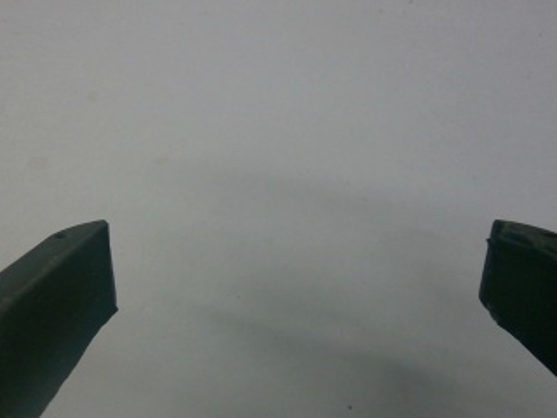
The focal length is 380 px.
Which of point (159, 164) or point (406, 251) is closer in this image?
point (406, 251)

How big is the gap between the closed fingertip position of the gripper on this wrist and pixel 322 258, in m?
0.033

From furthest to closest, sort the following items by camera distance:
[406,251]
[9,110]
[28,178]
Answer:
[9,110]
[28,178]
[406,251]

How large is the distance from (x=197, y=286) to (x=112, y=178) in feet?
0.213

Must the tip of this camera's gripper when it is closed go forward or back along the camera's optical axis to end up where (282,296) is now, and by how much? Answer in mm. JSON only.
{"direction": "forward", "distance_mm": 21}

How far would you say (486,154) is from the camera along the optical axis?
0.159 meters

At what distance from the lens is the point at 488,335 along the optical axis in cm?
12.5

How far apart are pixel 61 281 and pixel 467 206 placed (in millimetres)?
139

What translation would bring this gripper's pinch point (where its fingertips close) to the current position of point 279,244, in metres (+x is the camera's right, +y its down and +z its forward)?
(-0.003, 0.007, 0.031)

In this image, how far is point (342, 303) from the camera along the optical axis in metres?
0.132

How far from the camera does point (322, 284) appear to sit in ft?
0.445

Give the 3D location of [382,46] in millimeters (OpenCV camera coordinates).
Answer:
(52, -83, 194)

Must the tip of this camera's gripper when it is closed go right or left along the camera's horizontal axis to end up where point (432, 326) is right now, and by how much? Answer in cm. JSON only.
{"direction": "right", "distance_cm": 4.7}

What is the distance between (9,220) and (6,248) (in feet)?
0.044

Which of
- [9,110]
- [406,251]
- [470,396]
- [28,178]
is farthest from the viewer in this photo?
[9,110]

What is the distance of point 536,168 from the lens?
0.508 feet

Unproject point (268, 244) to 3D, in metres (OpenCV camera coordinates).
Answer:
(-0.004, 0.014, 0.144)

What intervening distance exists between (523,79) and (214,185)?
5.87 inches

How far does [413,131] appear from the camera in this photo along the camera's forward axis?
16.7 cm

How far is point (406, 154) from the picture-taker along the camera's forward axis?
0.161m

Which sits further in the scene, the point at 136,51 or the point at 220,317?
the point at 136,51

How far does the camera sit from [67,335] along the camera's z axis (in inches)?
2.82

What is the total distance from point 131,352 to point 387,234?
101 mm

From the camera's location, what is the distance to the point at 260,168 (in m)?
0.161

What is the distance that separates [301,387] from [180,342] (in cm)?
4.3

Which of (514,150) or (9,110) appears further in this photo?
(9,110)

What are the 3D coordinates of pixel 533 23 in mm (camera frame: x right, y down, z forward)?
(128, -94, 196)
